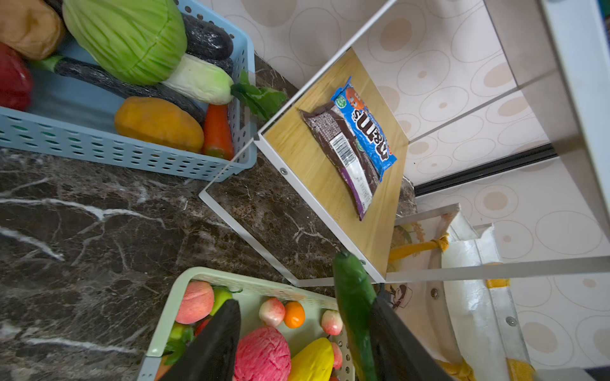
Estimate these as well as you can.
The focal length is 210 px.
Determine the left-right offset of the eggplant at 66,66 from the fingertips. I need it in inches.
9.4 inches to the left
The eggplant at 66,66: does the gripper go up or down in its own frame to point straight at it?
up
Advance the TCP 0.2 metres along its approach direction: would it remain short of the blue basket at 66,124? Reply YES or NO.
NO
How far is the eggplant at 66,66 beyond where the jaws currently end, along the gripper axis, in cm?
~19.1 centimetres
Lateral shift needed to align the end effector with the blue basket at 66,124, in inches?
7.1 inches to the left
